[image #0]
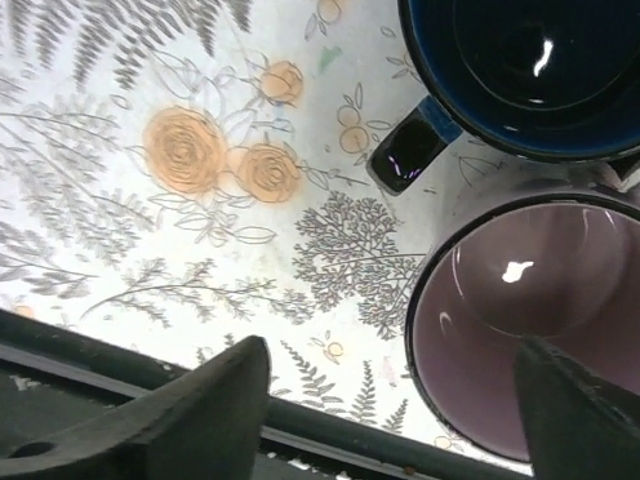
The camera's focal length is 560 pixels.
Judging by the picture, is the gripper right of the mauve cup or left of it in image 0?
left
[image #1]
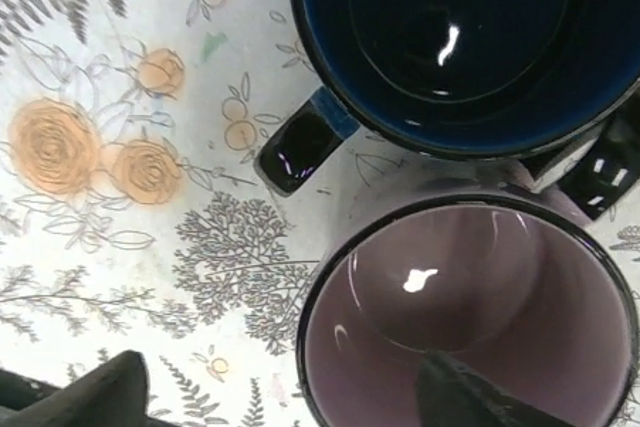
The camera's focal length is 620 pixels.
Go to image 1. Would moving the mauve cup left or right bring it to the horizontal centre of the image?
left
